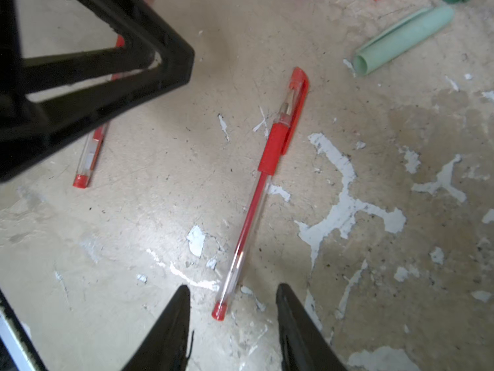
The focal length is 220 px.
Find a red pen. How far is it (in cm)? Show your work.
Location: (286, 121)
Endpoints: (212, 316), (304, 72)
Size in pixels = √((304 - 212)² + (316 - 72)²) = 261 px
Real size ≈ 15.3 cm
Depth = focal length · real size / size in pixels = 220 · 15.3 / 261 = 12.9 cm
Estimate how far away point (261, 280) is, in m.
0.13
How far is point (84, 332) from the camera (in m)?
0.14
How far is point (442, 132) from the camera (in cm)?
13.0
